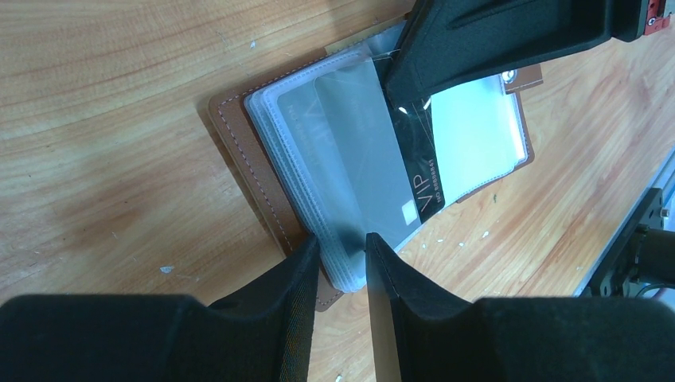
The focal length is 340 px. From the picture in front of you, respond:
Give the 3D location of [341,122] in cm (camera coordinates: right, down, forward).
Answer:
(-0.1, -2.9, 13.9)

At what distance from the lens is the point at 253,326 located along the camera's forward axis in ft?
0.15

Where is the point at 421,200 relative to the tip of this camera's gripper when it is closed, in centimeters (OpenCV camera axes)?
(3.9, -1.6, 2.2)

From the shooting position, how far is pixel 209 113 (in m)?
0.12

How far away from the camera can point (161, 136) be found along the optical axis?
0.12m

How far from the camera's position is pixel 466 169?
0.596ft

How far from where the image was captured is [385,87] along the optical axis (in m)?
0.15

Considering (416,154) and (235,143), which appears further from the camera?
(416,154)

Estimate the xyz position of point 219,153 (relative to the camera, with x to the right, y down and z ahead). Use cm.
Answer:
(-4.6, -1.5, 12.8)

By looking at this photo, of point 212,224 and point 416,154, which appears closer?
point 212,224

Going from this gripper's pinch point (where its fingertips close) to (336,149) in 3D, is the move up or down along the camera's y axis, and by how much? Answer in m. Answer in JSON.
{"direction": "up", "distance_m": 0.037}

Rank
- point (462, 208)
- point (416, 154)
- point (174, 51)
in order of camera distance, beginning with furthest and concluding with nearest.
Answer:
point (462, 208)
point (416, 154)
point (174, 51)

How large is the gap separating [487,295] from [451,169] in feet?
0.38

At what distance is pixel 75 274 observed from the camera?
0.350 ft

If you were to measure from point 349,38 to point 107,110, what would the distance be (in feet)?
0.33

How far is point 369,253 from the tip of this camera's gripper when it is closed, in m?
0.03

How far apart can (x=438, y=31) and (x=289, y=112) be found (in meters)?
0.06

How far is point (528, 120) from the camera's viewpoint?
0.25m

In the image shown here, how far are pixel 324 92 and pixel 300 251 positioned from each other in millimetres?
61

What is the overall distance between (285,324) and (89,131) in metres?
0.09

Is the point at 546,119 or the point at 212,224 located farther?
the point at 546,119

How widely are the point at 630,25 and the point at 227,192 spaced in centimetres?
15.1

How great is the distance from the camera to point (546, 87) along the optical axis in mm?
260

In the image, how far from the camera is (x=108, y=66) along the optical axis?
10.6 cm

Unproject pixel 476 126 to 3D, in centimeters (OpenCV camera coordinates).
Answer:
(6.9, -3.5, 17.8)

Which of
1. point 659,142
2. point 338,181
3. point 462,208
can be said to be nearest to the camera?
point 338,181

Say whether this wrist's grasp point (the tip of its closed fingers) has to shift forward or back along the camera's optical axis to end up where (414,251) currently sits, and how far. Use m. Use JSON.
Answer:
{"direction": "forward", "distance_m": 0.044}
